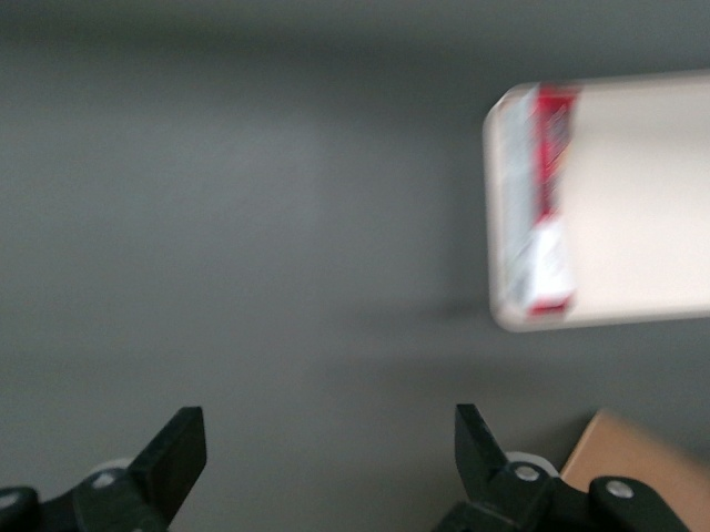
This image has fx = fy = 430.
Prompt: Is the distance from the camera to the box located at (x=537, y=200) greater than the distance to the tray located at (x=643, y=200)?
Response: no

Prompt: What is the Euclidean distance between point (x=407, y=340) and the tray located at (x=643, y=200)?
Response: 32.0cm

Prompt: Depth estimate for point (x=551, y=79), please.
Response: 48.5cm

